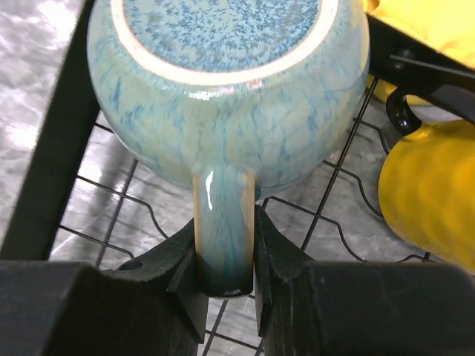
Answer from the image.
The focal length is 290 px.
Operator: Direction check: does moving the grey-teal mug at pixel (230, 96) to the yellow mug at pixel (426, 189) mean going left or right in the image?
Robot: right
Operator: Compared with the yellow mug at pixel (426, 189), is the dish rack at pixel (70, 122) on the right or the left in the picture?
Robot: left
Operator: If the yellow mug at pixel (426, 189) is the reference, is the grey-teal mug at pixel (230, 96) farther from the camera or closer?
Robot: closer
Operator: Does moving the grey-teal mug at pixel (230, 96) to where the dish rack at pixel (70, 122) is mean moving it farther from the camera or closer to the camera?
Robot: farther
Operator: On screen, must the grey-teal mug at pixel (230, 96) move down or up to reach the yellow mug at pixel (426, 189)?
Robot: down
